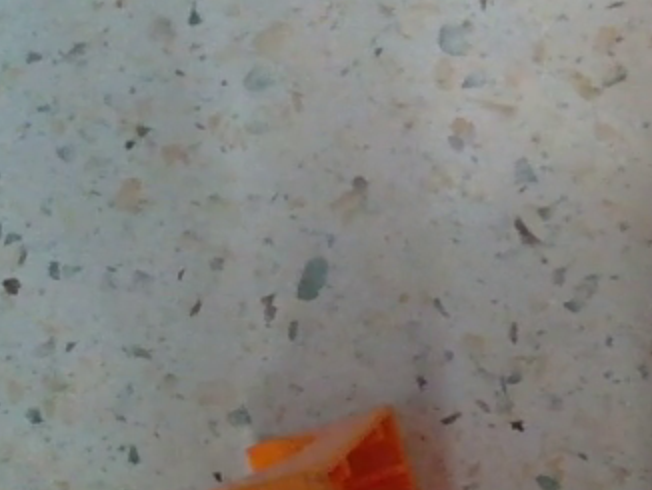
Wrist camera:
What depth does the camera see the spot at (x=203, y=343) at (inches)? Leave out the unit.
4.0
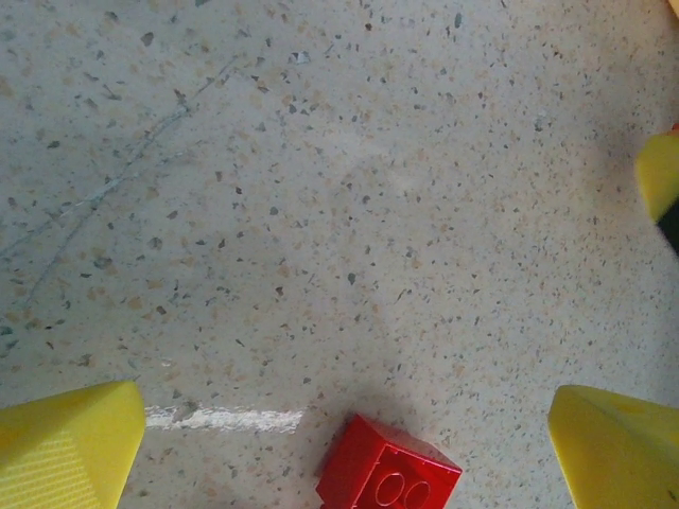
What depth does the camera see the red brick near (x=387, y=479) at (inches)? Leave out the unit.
5.9
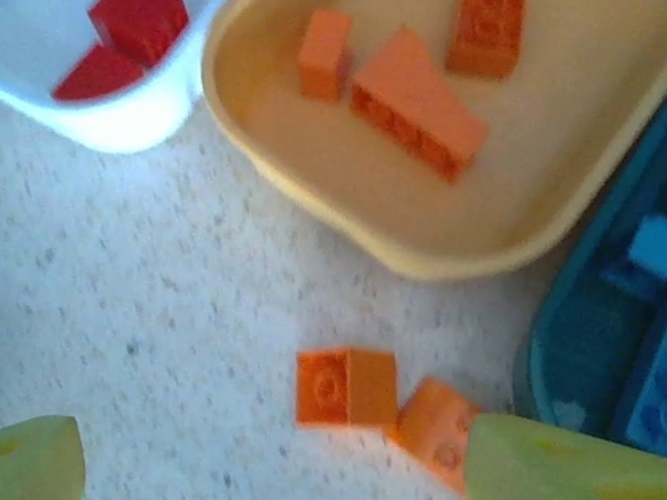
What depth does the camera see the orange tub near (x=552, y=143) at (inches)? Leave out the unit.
12.2
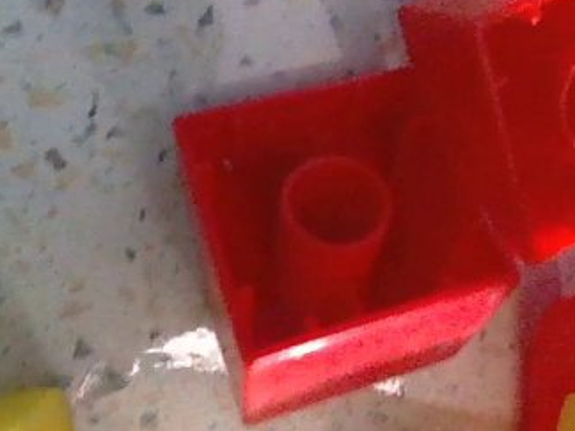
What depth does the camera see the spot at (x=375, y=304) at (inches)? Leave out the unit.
3.1
